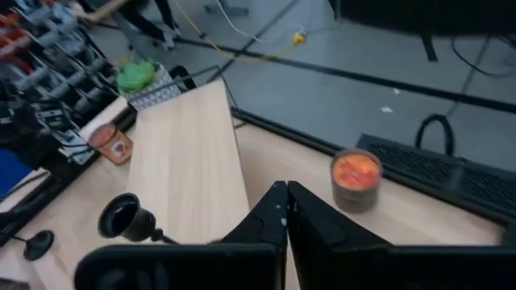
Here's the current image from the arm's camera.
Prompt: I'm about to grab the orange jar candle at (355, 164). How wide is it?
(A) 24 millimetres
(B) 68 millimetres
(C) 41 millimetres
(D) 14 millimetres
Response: B

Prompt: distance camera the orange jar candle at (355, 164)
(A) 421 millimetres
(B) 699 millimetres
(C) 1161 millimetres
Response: A

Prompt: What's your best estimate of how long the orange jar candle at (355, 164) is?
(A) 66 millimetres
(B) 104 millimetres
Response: B

